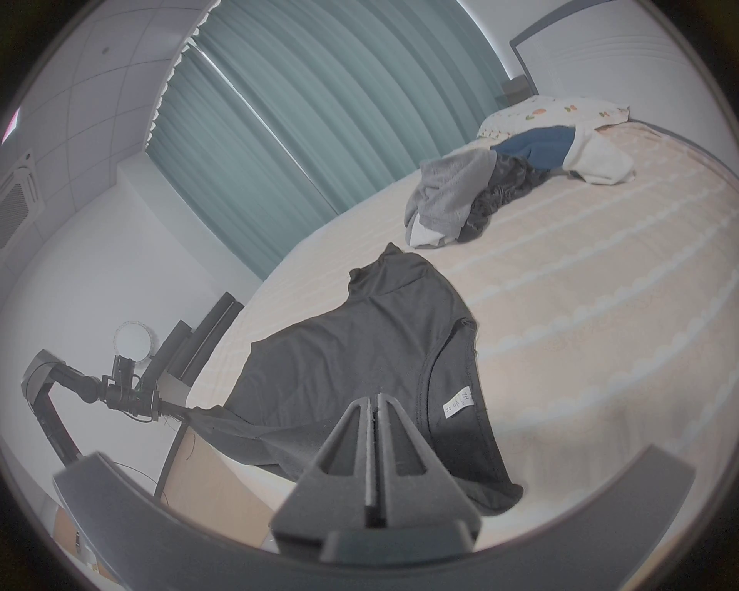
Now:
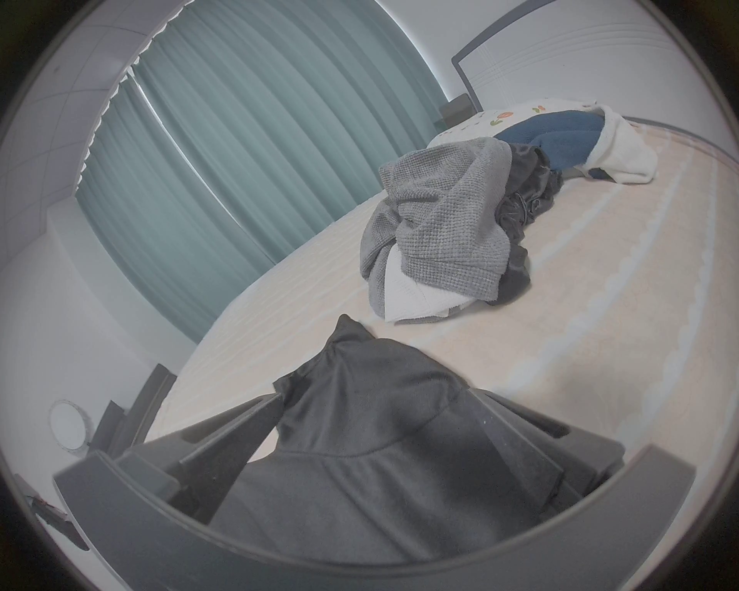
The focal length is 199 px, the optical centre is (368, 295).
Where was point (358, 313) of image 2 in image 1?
[399, 243]
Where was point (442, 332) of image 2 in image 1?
[434, 252]
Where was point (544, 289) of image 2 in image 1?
[486, 237]
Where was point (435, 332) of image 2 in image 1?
[432, 252]
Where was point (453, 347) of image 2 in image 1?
[436, 257]
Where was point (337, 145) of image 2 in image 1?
[400, 112]
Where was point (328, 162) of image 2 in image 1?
[391, 127]
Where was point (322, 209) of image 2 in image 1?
[383, 168]
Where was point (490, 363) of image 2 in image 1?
[447, 263]
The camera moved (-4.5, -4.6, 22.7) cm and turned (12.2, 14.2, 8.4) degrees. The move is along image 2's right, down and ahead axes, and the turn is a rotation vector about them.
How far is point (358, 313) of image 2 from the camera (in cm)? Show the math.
In image 1: (399, 243)
Lens distortion: small
Without the rotation = (399, 243) rotated by (-12.2, -14.2, -8.4) degrees = (345, 286)
Parallax in y = 286 - 313 = -27 px
Pixels from centre = 286 - 295 = -9 px
Depth = (focal length · move down - pixels from centre · move ahead) / parallax = (199 · (-4.6) - (-9) · 22.7) / (-27) = (-915.4 - (-204.3)) / (-27) = -711.1 / (-27) = 26.3 cm
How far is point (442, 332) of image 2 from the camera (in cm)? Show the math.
In image 1: (434, 252)
Lens distortion: small
Without the rotation = (434, 252) rotated by (-12.2, -14.2, -8.4) degrees = (378, 291)
Parallax in x = 378 - 442 = -64 px
Pixels from centre = 378 - 368 = 10 px
Depth = (focal length · move right - pixels from centre · move ahead) / parallax = (199 · (-4.5) - 10 · 22.7) / (-64) = (-895.5 - 227) / (-64) = -1122.5 / (-64) = 17.5 cm
